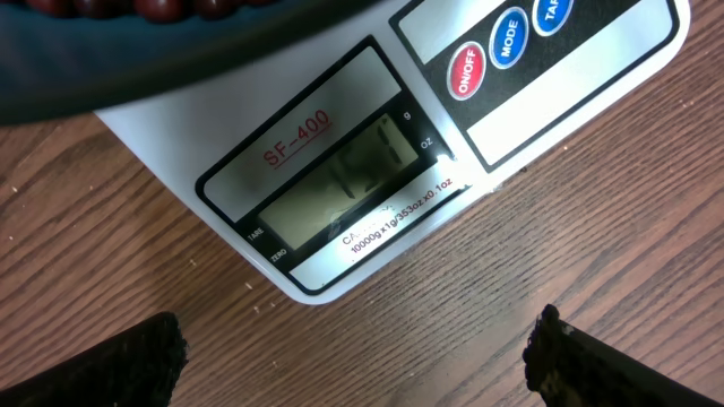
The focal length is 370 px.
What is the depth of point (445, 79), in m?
0.105
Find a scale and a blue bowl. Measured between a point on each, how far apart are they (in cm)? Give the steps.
Scale: at (335, 146), depth ≈ 11.0 cm
Blue bowl: at (82, 63), depth ≈ 9.6 cm
Gap across the image ≈ 6.9 cm
Depth gap = 11.0 - 9.6 = 1.4 cm
Distance = √(gap across the image² + depth gap²) = √(6.9² + 1.4²) = 7.0 cm
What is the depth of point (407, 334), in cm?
15.4
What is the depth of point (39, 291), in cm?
14.1
